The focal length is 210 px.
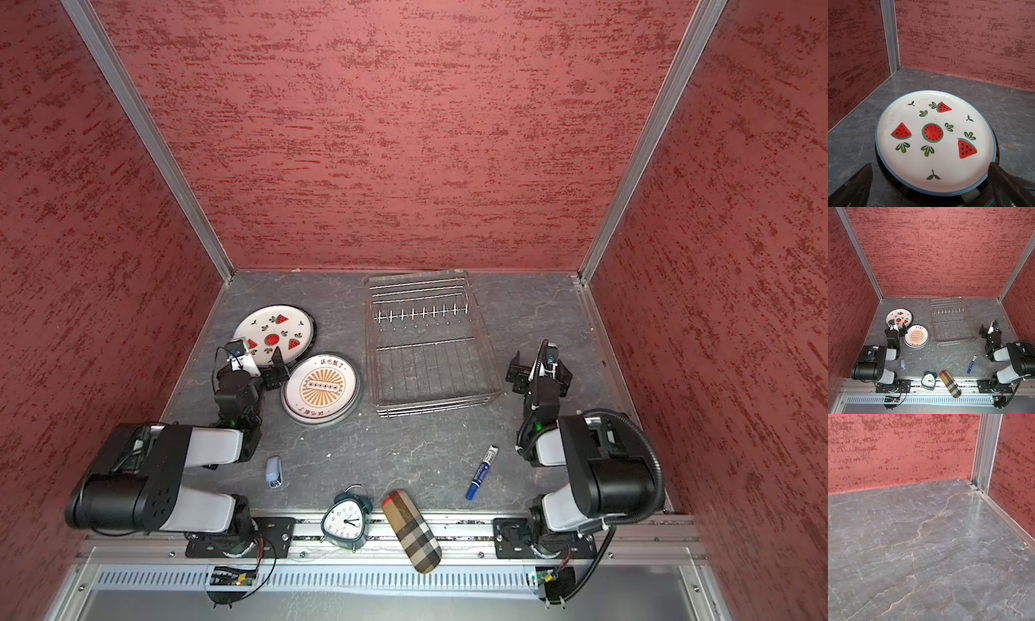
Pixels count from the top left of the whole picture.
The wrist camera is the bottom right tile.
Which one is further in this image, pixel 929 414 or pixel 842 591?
pixel 929 414

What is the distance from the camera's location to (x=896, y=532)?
334mm

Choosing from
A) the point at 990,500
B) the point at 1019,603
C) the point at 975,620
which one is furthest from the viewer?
the point at 990,500

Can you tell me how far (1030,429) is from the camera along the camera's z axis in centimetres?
40.1

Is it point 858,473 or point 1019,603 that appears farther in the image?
point 858,473

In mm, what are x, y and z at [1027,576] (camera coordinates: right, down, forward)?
(118, 70, 272)

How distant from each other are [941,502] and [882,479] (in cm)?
15.7

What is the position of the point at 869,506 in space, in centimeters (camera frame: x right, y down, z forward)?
(-11.6, -1.7, 39.3)

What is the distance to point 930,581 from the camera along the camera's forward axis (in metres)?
0.258

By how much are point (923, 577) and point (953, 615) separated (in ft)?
0.193

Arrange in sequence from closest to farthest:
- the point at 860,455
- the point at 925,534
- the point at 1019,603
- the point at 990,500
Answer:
the point at 1019,603, the point at 925,534, the point at 860,455, the point at 990,500

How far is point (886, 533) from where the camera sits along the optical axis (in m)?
0.331

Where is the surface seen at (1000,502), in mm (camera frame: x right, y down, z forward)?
(156, -30, 511)

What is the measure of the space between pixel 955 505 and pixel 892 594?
0.705ft

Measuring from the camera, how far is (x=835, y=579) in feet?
0.827

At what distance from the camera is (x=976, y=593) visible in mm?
247

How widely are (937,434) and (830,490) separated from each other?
0.848 feet

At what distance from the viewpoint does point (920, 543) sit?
12.42 inches

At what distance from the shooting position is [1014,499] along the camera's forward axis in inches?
18.30

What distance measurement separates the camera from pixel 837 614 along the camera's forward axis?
21.3 cm

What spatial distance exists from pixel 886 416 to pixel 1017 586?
36.1 cm

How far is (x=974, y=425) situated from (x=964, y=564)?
1.077ft

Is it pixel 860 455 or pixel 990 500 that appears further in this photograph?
pixel 990 500
